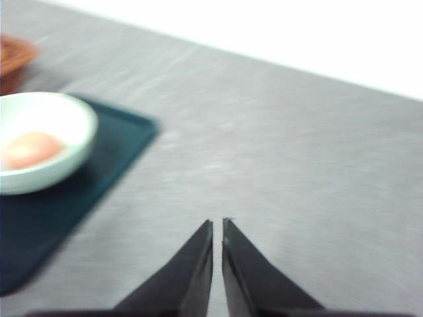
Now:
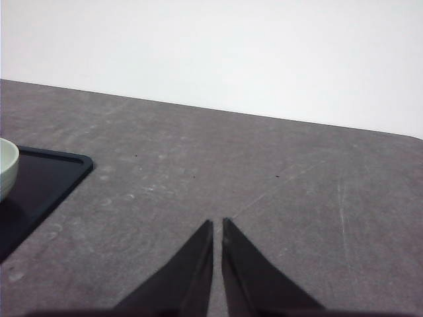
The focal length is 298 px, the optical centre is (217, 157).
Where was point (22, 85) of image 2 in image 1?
[94, 17]
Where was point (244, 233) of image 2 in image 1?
[302, 236]
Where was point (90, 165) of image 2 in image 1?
[156, 131]
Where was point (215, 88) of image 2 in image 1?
[294, 39]
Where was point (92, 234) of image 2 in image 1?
[155, 212]
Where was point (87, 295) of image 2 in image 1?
hidden
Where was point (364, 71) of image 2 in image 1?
out of view
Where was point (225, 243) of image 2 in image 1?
on the gripper
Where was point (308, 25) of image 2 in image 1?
out of view
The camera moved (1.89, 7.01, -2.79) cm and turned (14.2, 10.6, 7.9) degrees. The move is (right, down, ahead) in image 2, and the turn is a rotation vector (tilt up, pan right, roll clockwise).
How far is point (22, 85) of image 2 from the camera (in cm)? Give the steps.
Match in image 1: (94, 17)
Lens distortion: small
Corrected for the turn = (94, 17) rotated by (-14.2, -10.6, -7.9) degrees = (22, 112)
Parallax in y = 112 - 85 = 27 px
Pixels from centre = 112 - 157 = -45 px
Depth = (focal length * move down - pixels from centre * move ahead) / parallax = (298 * 7.01 - (-45) * (-2.79)) / 27 = (2088.98 - 125.55) / 27 = 1963.43 / 27 = 72.7 cm
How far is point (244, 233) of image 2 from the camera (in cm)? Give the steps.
Match in image 1: (302, 236)
Lens distortion: small
Corrected for the turn = (302, 236) rotated by (-14.2, -10.6, -7.9) degrees = (266, 307)
Parallax in y = 307 - 233 = 74 px
Pixels from centre = 307 - 157 = 150 px
Depth = (focal length * move down - pixels from centre * move ahead) / parallax = (298 * 7.01 - 150 * (-2.79)) / 74 = (2088.98 - (-418.5)) / 74 = 2507.48 / 74 = 33.9 cm
